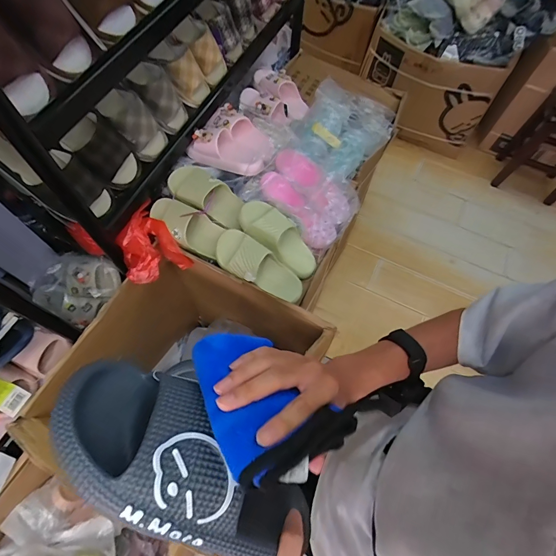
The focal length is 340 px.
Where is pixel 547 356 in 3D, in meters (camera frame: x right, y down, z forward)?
(0.254, 0.074, 0.320)

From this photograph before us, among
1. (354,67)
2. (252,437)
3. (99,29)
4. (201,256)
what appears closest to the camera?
(252,437)

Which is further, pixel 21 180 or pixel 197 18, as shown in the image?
pixel 197 18

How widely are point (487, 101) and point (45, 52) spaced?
192.3cm

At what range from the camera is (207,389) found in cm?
28.4

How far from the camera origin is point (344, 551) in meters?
0.446

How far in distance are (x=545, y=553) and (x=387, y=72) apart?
2145 millimetres

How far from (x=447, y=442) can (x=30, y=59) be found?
737mm

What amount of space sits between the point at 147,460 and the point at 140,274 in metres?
0.596

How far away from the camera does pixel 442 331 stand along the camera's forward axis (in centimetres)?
46.6

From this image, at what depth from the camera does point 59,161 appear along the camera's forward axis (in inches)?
26.82

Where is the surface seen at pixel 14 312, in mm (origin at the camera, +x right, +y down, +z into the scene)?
(-481, 63, 623)

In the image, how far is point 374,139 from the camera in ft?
3.198

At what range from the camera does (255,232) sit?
0.815 meters

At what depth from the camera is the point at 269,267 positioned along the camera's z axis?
0.797m

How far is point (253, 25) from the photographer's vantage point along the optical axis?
3.449 ft

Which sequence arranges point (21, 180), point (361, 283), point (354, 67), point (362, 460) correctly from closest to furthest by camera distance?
point (362, 460), point (21, 180), point (361, 283), point (354, 67)

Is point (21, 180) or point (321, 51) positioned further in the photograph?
point (321, 51)

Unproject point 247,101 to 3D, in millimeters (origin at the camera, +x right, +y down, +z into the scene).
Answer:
(-97, -561, 1082)

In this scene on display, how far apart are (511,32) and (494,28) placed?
0.494 feet

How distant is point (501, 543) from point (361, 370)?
0.189m

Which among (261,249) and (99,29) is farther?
(261,249)

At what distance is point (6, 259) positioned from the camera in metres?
0.843
